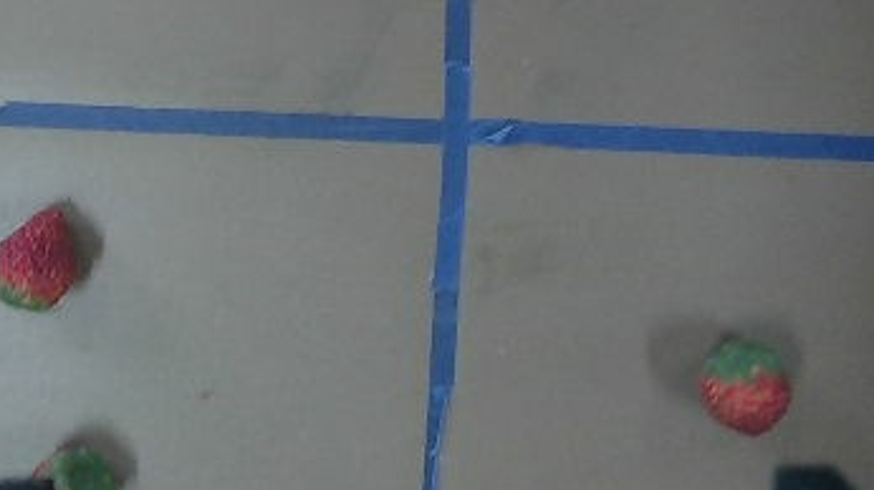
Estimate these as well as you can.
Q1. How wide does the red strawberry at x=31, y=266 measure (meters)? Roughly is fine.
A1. Approximately 0.04 meters.

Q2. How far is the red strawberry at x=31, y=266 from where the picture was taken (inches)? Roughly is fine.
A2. Approximately 17 inches.

